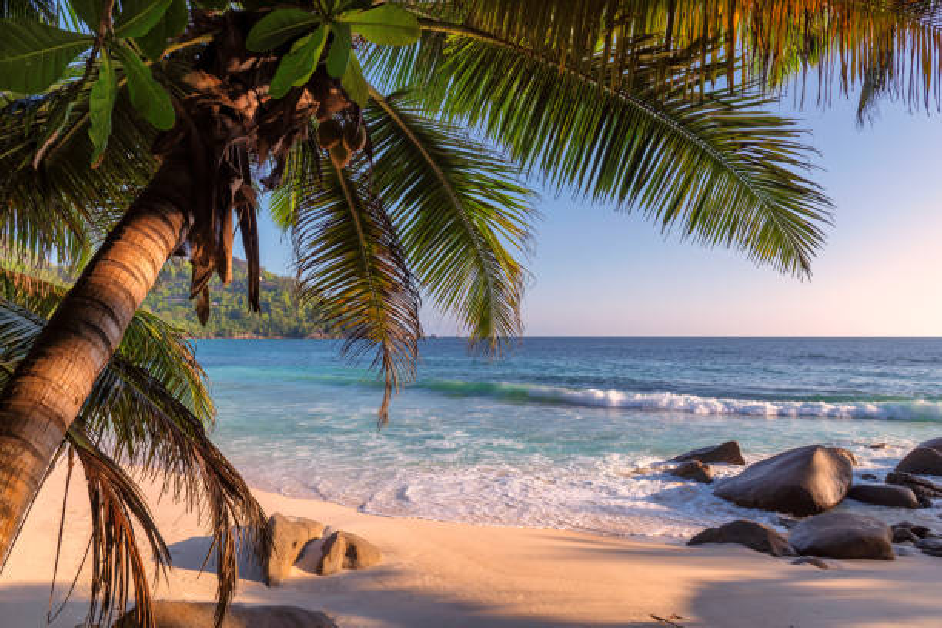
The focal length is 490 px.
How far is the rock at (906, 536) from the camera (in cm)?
572.7
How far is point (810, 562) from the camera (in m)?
4.90
